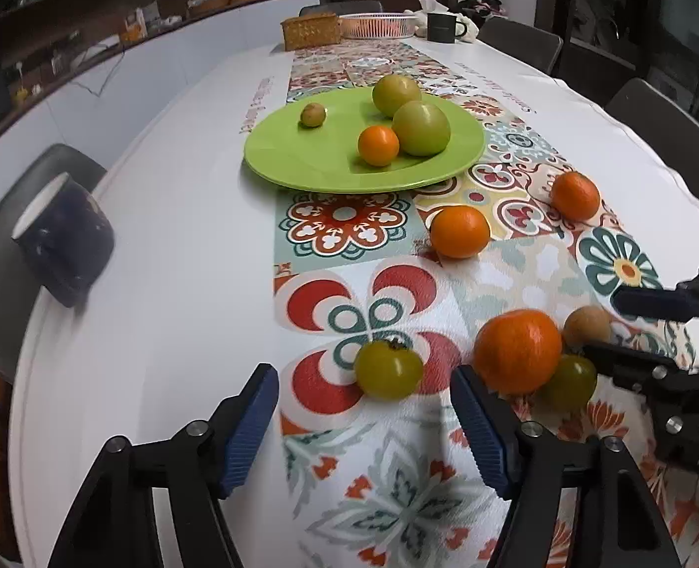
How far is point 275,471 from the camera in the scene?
11.5 centimetres

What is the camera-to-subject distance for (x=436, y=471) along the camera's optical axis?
0.358 ft

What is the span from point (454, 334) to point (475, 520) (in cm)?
9.3

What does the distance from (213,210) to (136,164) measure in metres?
0.238

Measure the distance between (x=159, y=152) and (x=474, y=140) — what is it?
38.4 centimetres

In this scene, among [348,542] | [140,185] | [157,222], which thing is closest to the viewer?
[348,542]

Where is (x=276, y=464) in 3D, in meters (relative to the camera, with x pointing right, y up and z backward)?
(-0.034, -0.081, -0.117)

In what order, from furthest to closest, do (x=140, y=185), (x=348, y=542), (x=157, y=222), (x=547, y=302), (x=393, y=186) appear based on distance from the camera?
(x=140, y=185), (x=157, y=222), (x=393, y=186), (x=547, y=302), (x=348, y=542)

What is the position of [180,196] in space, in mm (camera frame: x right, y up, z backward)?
(-161, 84, -249)

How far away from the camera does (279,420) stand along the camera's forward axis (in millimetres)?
129

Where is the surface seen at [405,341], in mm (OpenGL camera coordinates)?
(27, -28, -147)

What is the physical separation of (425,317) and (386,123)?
0.707ft

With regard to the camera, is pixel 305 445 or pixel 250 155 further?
pixel 250 155

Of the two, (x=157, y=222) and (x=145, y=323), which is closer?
(x=145, y=323)

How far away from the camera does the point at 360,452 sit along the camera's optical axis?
11.8cm

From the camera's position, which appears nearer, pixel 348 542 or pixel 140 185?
pixel 348 542

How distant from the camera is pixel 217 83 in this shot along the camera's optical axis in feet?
1.718

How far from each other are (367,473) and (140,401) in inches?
5.21

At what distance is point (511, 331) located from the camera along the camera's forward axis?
0.108 m

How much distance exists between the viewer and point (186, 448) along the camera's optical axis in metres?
0.064

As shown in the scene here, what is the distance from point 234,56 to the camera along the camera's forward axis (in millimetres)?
776

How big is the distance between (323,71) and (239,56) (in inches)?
22.74

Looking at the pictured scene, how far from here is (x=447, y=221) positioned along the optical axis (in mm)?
158
